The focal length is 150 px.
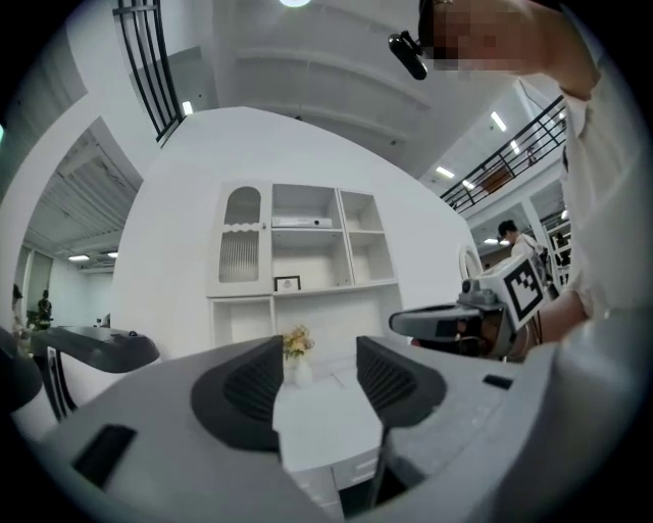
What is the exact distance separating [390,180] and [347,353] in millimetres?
1769

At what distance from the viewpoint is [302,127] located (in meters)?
1.52

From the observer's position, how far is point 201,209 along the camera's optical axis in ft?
2.97

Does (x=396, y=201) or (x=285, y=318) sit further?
(x=396, y=201)

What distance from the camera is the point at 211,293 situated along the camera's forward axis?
577mm

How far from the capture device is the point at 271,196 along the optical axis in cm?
79.1

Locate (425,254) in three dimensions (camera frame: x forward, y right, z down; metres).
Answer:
(1.328, 0.978, -0.067)

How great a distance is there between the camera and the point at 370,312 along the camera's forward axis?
100.3 cm

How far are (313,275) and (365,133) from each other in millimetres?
5211

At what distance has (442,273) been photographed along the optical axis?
1.33 metres

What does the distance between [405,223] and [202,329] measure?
5.921ft

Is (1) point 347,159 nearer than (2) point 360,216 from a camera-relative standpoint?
No

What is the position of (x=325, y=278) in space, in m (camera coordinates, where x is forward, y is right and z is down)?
(0.992, 0.009, 0.107)

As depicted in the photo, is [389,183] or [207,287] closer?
[207,287]

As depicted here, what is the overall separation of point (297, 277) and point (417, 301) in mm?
982

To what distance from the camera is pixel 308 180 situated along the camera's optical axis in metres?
1.23

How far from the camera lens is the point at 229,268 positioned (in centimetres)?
63.2

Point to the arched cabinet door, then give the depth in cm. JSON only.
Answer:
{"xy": [242, 236], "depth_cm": 68.9}
